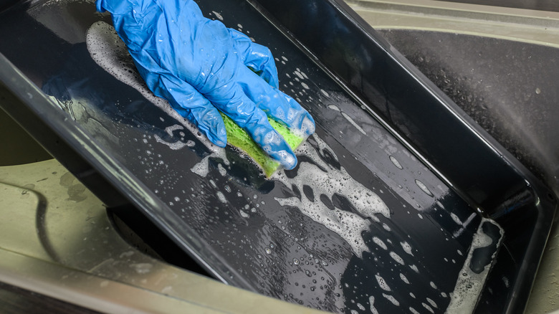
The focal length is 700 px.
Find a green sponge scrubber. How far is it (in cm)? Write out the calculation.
Position in the image: (254, 148)
Opposite edges: (227, 134), (294, 150)
Apparent size = sqrt((294 - 227)**2 + (150 - 134)**2) = 69 px
Physical size ~ 7.0 cm
Depth = focal length * physical size / apparent size = 700 * 7.0 / 69 = 71.0 cm
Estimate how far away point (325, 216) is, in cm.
71.7
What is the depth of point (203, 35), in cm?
69.3
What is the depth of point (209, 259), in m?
0.558
